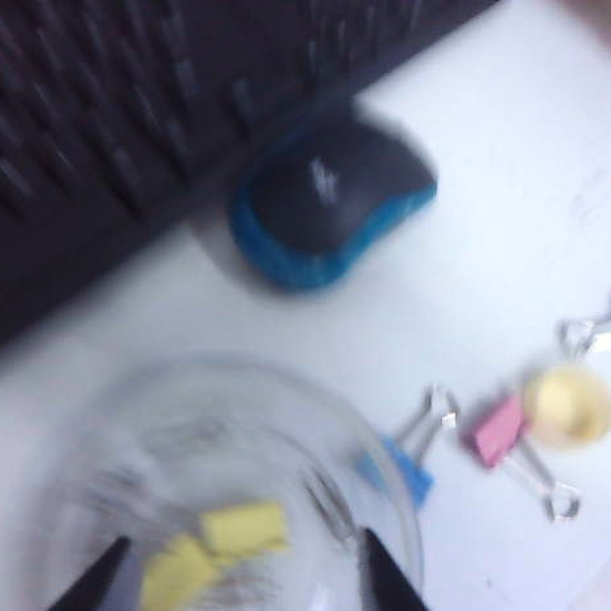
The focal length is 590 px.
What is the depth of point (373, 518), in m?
0.211
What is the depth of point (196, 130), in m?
0.233
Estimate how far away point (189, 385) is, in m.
0.217
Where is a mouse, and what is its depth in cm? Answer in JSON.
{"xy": [330, 187], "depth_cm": 21.4}
